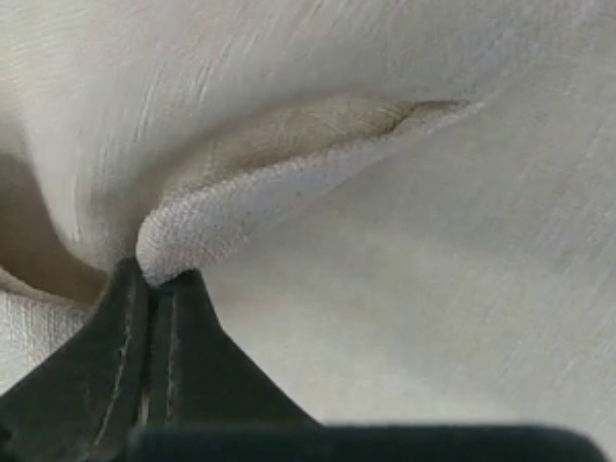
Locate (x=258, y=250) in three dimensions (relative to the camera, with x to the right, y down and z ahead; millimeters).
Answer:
(-10, 4, 168)

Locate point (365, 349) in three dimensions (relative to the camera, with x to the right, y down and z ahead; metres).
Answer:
(0.012, 0.026, 0.185)

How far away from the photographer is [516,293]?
0.162 meters

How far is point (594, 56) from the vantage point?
12.4 cm

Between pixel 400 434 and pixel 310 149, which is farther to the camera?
pixel 310 149

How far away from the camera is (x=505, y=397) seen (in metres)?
0.186

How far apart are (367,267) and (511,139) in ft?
0.138

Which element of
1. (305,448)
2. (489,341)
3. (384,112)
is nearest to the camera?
(305,448)

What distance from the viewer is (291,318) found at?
183 millimetres

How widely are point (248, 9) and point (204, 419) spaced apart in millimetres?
69

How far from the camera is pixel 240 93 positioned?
129 mm

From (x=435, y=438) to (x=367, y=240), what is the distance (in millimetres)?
125

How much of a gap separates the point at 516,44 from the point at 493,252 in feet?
0.159

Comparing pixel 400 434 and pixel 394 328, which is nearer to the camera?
pixel 400 434

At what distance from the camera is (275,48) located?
123mm

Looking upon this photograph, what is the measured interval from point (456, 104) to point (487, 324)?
0.059 meters

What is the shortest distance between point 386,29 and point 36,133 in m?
0.076

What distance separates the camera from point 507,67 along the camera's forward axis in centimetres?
12.2

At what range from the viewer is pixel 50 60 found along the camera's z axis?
14.5cm

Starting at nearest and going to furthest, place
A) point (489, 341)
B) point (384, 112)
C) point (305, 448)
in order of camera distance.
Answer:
point (305, 448)
point (384, 112)
point (489, 341)

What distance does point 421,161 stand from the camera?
0.145 meters

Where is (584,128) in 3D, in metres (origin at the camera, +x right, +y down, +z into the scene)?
(0.043, -0.016, 0.133)
